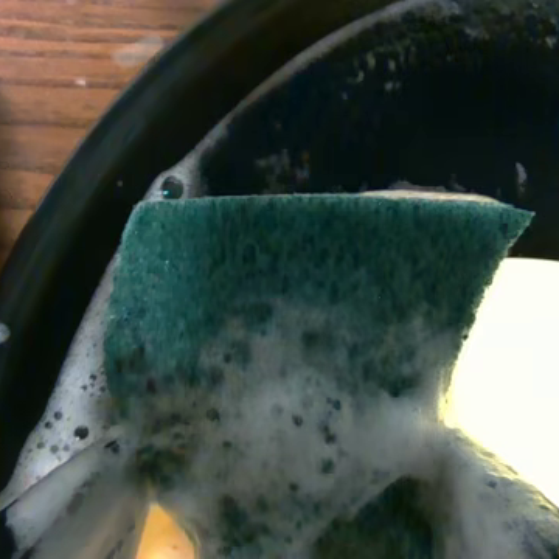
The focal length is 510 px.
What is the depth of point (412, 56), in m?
0.14
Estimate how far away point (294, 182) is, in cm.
13.1
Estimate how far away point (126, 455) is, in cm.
9.0
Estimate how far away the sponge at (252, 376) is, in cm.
9.8
